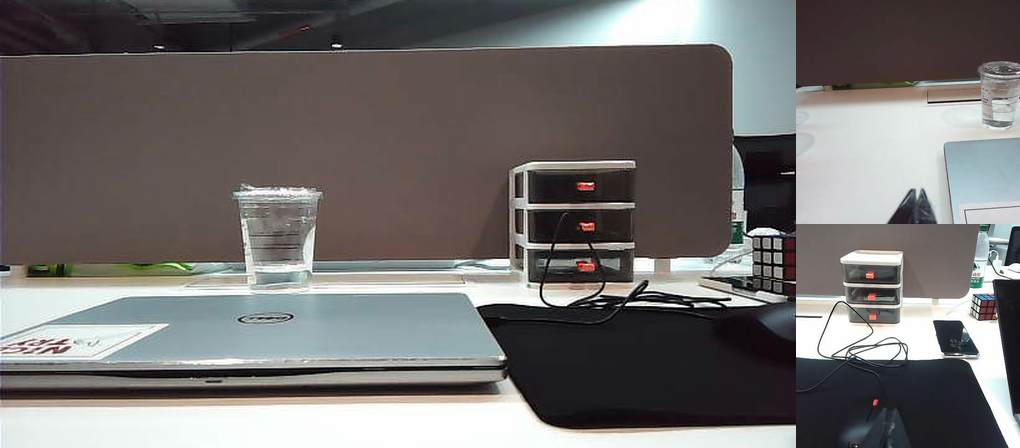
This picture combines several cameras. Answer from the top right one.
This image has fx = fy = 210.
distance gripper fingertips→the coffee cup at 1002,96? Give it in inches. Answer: 13.3 in
